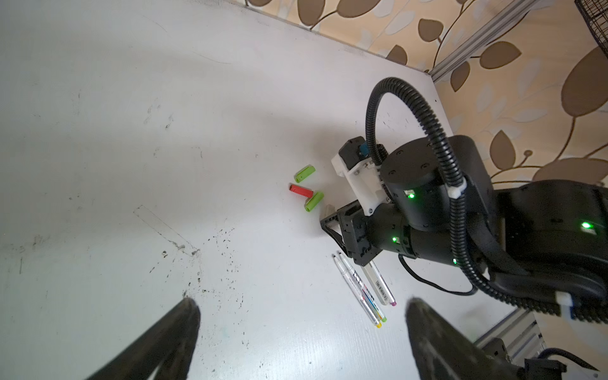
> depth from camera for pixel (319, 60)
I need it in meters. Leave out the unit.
0.483
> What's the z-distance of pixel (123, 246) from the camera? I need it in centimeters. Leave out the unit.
23.3
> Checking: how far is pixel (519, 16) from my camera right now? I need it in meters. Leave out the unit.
0.576
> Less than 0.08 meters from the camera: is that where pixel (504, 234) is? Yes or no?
no
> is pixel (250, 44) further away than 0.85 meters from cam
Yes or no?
no
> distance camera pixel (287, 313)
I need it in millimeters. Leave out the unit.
287
